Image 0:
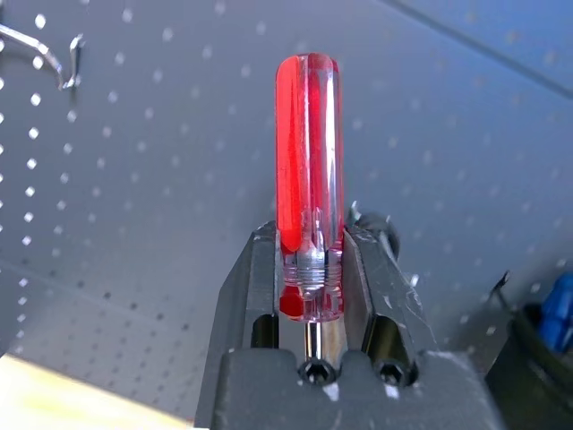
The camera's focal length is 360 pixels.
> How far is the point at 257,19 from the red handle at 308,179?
Approx. 12.3cm
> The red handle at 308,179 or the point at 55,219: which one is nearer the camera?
The red handle at 308,179
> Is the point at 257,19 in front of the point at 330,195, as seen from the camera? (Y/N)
N
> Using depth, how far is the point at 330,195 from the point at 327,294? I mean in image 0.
Approx. 3.1cm
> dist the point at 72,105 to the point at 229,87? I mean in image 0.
Approx. 10.2cm
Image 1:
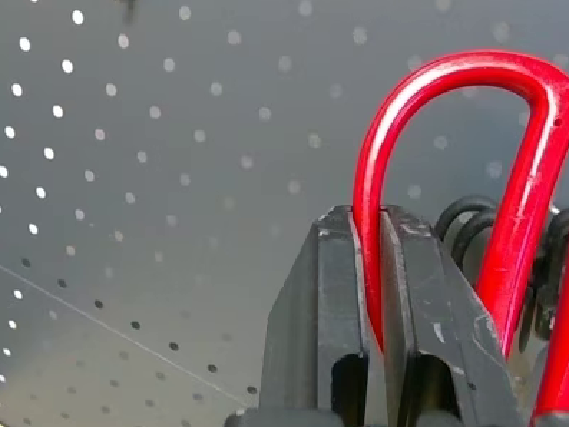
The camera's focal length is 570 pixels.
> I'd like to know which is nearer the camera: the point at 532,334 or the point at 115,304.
The point at 532,334
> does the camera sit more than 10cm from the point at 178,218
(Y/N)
Y
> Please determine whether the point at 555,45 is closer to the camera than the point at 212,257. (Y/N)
Y
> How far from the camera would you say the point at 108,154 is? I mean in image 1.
Approx. 27.8cm
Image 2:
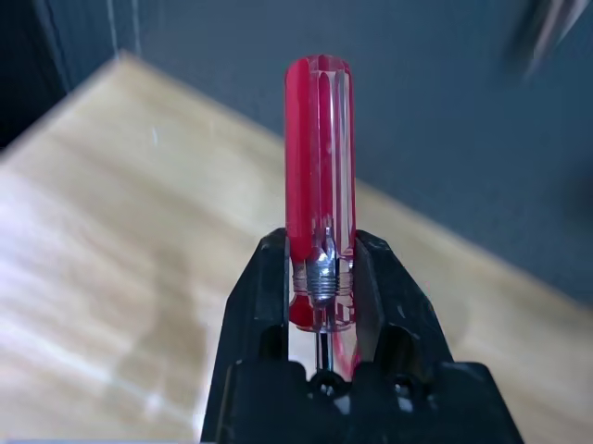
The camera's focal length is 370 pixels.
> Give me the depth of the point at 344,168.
Approx. 11.6cm
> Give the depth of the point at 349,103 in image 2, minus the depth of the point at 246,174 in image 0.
-11.0cm
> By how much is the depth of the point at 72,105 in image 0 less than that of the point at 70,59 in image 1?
4.5cm
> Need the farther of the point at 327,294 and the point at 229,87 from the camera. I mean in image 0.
The point at 229,87
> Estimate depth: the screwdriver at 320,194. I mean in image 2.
Approx. 11.6cm
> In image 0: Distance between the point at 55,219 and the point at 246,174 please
Approx. 15.5cm
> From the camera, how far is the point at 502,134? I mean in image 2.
Approx. 25.8cm
